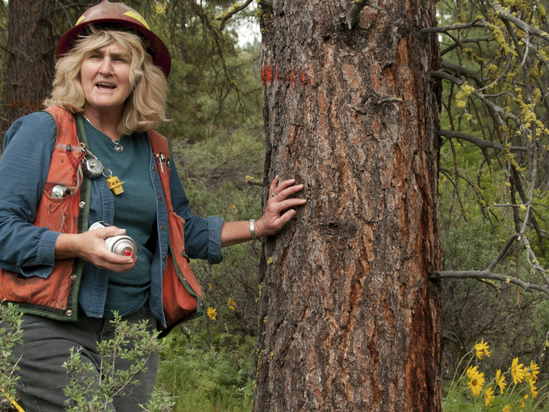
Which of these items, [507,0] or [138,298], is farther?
[138,298]

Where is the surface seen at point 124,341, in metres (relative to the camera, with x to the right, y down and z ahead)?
(-0.44, 0.40, 1.96)

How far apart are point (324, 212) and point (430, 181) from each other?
0.36m

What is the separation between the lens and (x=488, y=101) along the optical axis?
76.5 inches

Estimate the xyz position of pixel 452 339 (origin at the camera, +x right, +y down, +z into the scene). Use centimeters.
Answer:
(71, 53, 267)

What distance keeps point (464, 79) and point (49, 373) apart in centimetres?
172

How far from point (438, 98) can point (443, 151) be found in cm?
619

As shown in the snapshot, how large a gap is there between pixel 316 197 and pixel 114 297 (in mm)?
778

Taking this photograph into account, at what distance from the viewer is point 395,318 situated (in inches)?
79.3

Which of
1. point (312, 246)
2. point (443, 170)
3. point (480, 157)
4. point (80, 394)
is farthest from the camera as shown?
point (480, 157)

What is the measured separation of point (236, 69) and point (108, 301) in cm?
510

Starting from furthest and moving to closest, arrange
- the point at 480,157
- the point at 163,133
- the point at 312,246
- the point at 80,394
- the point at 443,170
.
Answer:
the point at 163,133
the point at 480,157
the point at 443,170
the point at 312,246
the point at 80,394

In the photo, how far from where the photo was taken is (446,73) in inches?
84.4

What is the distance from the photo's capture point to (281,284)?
7.02ft

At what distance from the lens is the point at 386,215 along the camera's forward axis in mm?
2015

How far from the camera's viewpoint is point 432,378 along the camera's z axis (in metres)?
2.09

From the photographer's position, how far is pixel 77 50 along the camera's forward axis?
2.40 metres

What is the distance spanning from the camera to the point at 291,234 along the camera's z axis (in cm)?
212

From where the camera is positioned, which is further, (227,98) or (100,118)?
(227,98)

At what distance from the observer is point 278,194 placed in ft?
6.90

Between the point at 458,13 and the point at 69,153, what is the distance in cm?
137

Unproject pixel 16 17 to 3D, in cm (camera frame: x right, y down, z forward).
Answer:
(-270, -197, 682)

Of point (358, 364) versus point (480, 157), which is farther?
point (480, 157)
